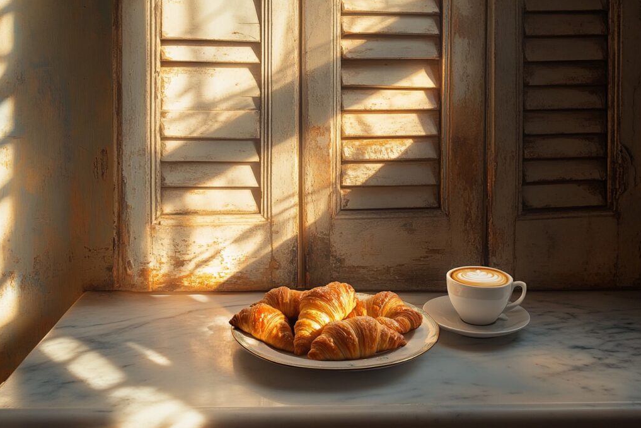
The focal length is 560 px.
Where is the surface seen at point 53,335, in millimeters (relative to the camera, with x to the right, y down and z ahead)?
(-507, 231, 1057)

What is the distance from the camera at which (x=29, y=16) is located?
1124 mm

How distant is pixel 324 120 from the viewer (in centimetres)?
130

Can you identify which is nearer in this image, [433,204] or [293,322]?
[293,322]

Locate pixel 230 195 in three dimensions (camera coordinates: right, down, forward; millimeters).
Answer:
(-211, -44, 1303)

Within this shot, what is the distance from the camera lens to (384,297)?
105 cm

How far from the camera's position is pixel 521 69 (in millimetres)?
1299

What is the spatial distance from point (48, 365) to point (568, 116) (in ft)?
3.97

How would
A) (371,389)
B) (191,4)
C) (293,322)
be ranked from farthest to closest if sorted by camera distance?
(191,4) → (293,322) → (371,389)

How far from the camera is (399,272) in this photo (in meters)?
1.34

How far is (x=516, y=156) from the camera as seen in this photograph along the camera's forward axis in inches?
51.6

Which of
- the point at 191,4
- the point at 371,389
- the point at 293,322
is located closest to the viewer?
the point at 371,389

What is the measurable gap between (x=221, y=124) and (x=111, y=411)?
69 centimetres

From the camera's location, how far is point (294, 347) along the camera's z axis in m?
0.92

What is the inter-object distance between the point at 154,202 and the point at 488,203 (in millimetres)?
785

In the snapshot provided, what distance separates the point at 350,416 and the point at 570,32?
1.02 metres

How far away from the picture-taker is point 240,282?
132 cm

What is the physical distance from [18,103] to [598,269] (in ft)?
4.38

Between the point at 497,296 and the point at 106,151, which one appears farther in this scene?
the point at 106,151

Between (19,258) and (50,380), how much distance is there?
331 mm

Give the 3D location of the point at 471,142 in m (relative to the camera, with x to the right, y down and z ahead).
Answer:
(0.36, -0.17, 1.31)

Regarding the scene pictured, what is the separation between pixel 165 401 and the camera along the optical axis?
2.71 ft
